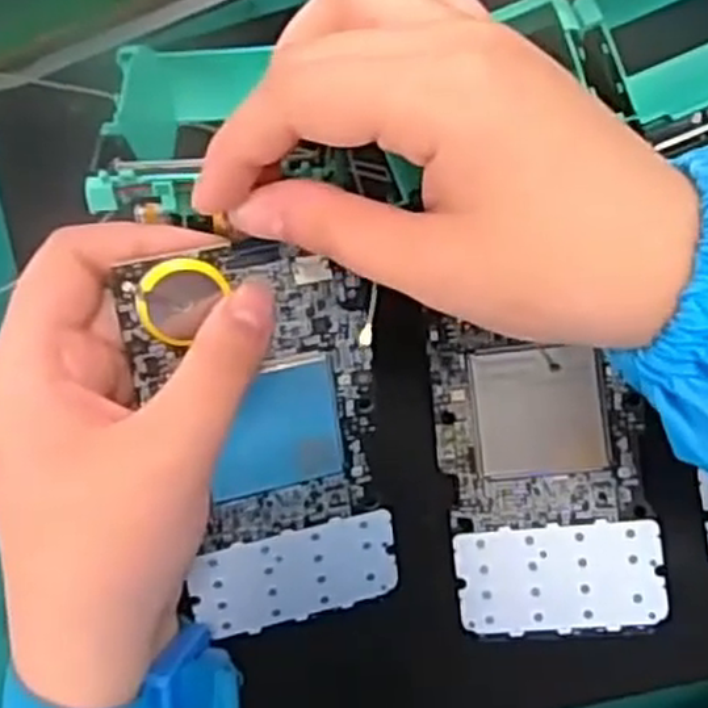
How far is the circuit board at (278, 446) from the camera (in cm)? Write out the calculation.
Edges: (225, 240), (308, 619)
Physical size ≈ 11.5 cm
Size in pixels = √((308 - 225)² + (619 - 240)²) = 388 px
Focal length ≈ 950 px
Distance from the camera = focal length · physical size / size in pixels = 950 · 11.5 / 388 = 28.2 cm
